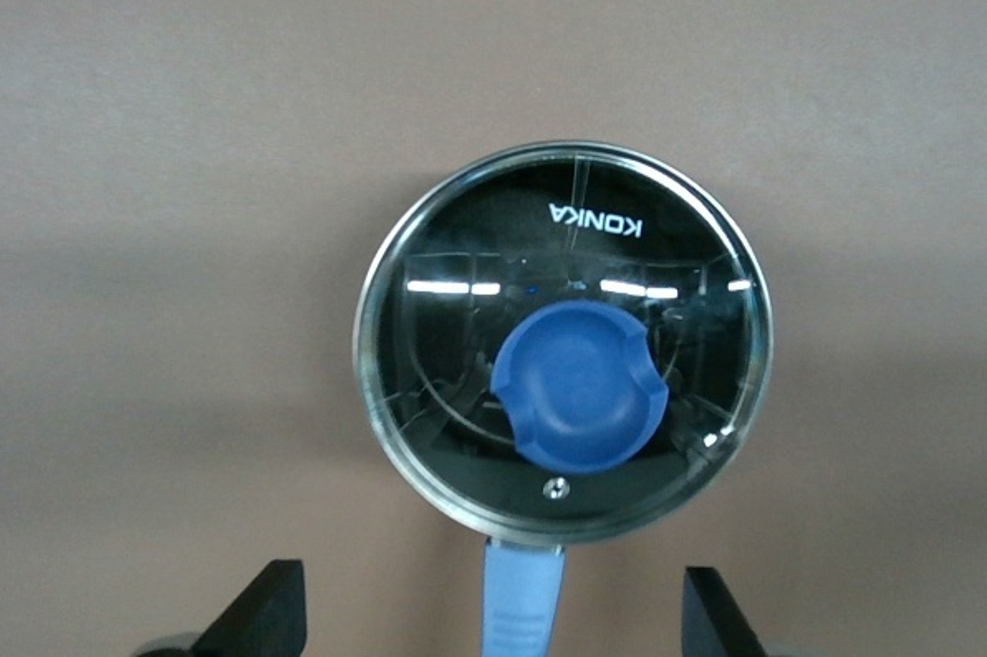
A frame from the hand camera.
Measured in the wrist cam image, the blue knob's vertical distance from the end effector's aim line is 4 cm up.
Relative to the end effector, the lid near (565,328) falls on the right.
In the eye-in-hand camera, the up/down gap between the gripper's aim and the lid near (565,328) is 7 cm up.
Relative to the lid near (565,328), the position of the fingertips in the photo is lower.
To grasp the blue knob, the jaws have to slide right.
